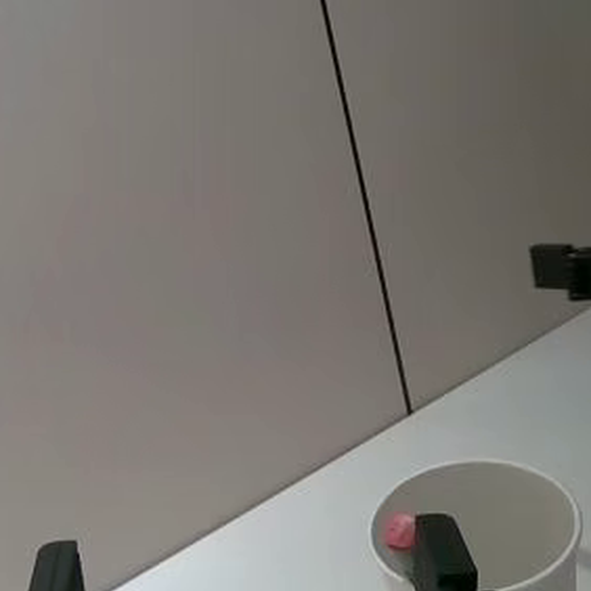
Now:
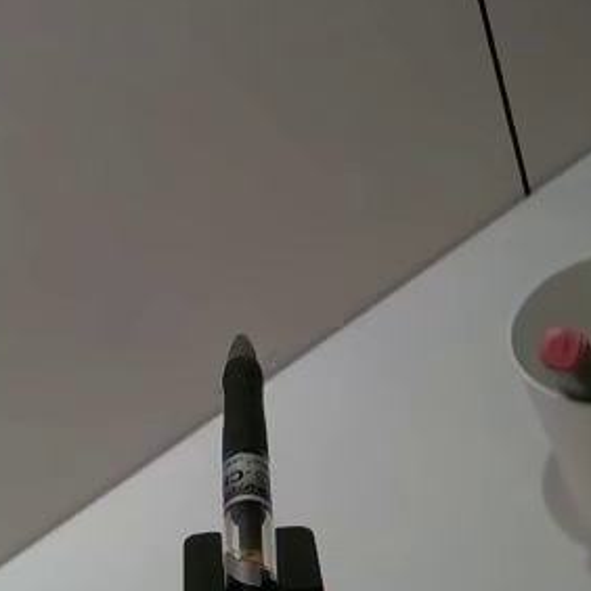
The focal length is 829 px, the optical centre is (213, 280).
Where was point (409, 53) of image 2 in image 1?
[308, 285]
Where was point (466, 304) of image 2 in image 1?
[348, 510]
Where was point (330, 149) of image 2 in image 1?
[235, 361]
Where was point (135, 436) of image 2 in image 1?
out of view
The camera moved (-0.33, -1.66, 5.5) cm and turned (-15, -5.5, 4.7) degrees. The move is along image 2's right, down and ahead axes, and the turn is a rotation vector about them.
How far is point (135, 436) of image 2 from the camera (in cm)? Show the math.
Same point in image 1: out of view, so can't triangulate
Estimated depth: about 51.9 cm
